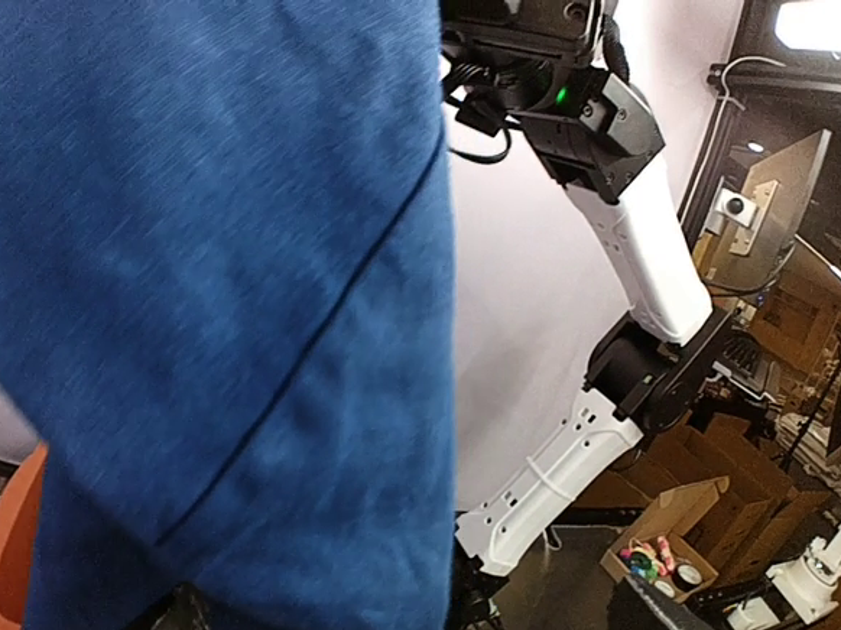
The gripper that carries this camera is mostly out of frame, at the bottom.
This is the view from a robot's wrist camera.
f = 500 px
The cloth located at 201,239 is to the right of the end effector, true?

No

